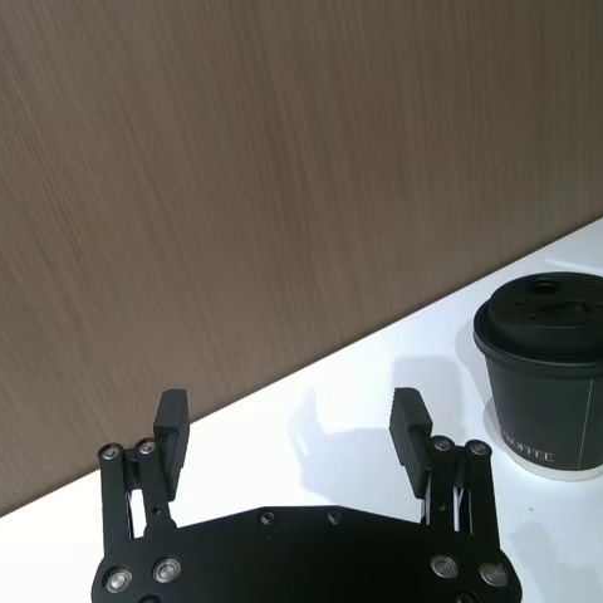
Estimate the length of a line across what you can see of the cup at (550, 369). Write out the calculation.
Physical size ≈ 11.4 cm
Endpoints: (518, 455), (587, 274)
Size in the image = √((587 - 518)² + (455 - 274)²) = 194 px
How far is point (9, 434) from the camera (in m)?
0.37
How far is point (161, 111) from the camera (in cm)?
34.6
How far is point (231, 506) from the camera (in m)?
0.34
